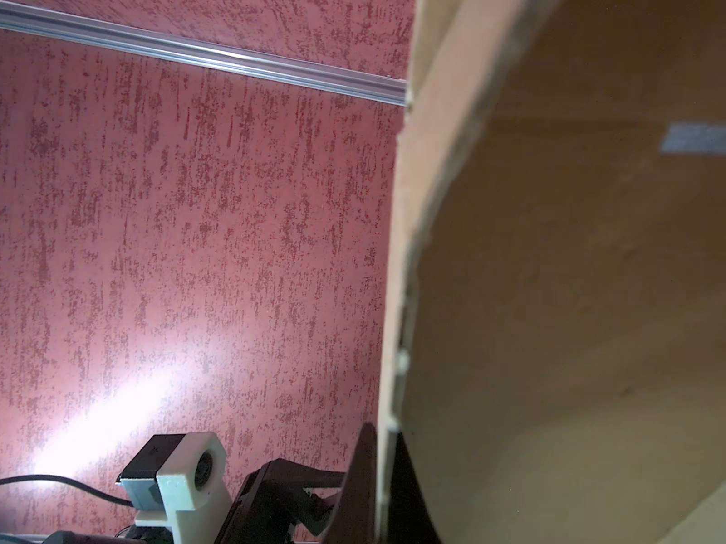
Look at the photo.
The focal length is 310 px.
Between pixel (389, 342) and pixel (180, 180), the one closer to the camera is pixel (389, 342).
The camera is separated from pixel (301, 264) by 69.5cm.
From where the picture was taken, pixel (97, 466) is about 71.7cm away.
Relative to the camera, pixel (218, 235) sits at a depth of 67.8cm.
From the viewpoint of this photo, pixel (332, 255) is 69.7cm away.
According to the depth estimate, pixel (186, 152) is 65.6cm from the camera.
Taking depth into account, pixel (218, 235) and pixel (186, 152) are 17.3cm apart.
